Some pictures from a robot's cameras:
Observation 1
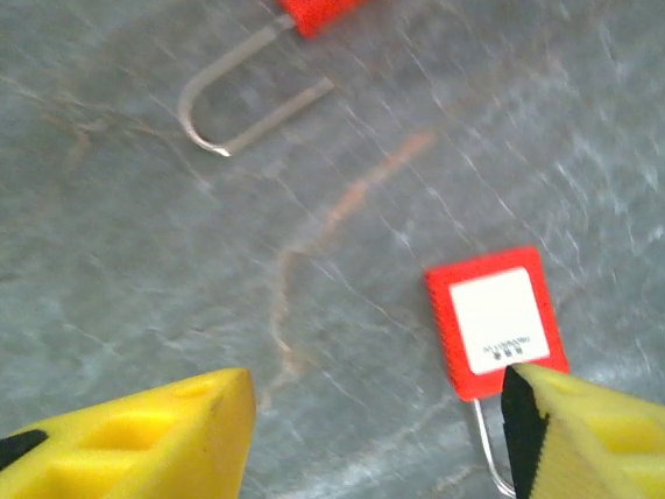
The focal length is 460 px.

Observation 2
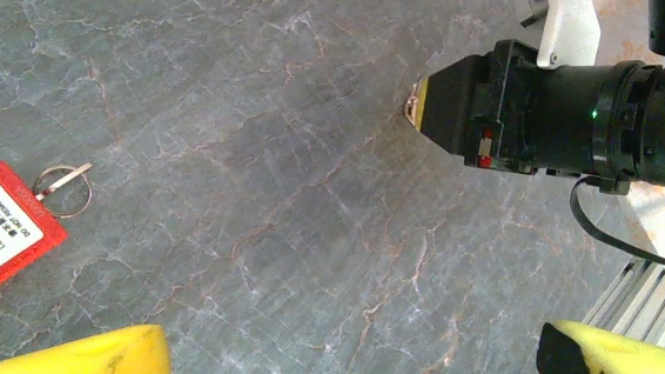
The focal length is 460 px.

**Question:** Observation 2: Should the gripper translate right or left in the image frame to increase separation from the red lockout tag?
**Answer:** right

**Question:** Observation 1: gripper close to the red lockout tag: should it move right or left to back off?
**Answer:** left

